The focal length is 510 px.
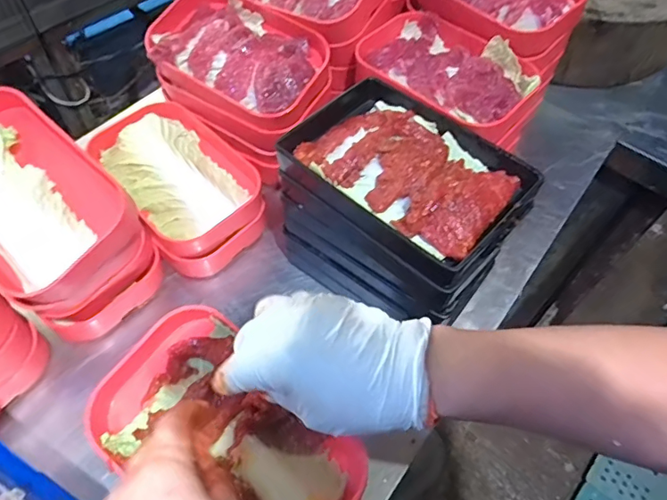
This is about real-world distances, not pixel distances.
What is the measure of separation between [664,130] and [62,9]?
1191mm

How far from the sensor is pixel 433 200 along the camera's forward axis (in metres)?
0.389

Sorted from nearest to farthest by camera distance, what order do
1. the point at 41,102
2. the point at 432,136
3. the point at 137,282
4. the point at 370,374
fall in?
the point at 370,374 < the point at 432,136 < the point at 137,282 < the point at 41,102

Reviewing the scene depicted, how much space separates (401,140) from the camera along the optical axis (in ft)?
1.417

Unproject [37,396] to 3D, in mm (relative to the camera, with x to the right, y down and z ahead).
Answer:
(-276, 136, 480)

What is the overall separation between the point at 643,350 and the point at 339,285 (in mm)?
286

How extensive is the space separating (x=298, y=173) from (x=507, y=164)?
0.579ft

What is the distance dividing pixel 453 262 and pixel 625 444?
0.518 feet

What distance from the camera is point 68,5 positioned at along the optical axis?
1.133 metres

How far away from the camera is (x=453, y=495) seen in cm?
113.7

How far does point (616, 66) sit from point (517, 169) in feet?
1.387

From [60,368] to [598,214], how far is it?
77.1 centimetres

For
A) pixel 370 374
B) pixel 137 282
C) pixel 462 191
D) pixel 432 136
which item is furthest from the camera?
pixel 137 282

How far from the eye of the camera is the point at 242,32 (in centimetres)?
54.8

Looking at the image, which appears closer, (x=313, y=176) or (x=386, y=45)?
(x=313, y=176)

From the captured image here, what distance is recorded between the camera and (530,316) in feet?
3.403

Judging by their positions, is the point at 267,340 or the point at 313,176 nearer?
the point at 267,340

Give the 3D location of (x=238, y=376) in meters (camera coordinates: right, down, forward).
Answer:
(-0.054, 0.072, 0.291)

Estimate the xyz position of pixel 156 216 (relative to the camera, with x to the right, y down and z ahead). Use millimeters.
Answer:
(-183, -35, 531)

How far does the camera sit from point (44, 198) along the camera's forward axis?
42.4 centimetres

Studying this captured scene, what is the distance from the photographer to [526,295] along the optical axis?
3.312 feet

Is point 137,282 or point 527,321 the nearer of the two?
point 137,282

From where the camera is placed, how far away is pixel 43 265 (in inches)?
16.64
